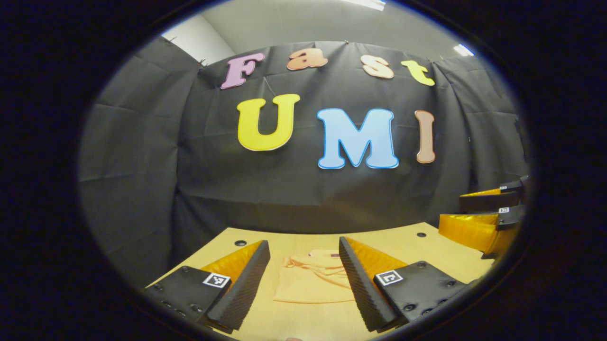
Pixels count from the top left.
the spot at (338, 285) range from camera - 0.33 m
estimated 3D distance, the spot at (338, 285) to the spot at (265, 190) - 0.57 m
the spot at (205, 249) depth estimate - 0.47 m
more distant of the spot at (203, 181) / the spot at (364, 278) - the spot at (203, 181)
